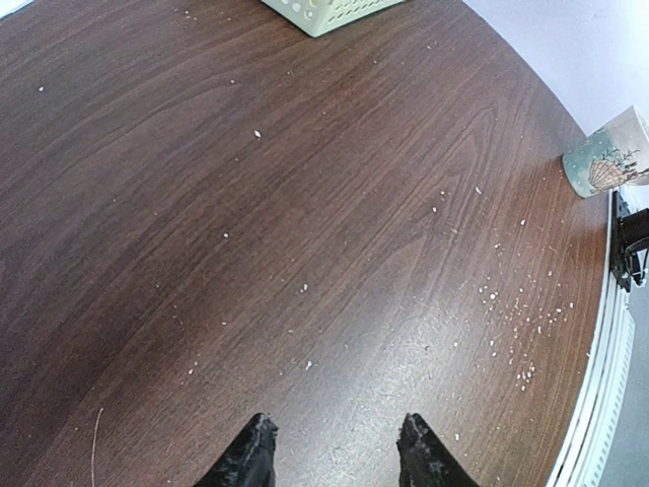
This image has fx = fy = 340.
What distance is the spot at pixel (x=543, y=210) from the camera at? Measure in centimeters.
roughly 34.4cm
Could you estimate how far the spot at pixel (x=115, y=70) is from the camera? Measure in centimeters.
roughly 19.7cm
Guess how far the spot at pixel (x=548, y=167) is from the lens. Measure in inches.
roughly 15.0in
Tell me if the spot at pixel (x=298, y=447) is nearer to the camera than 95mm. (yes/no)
no
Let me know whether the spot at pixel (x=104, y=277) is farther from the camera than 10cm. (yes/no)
yes
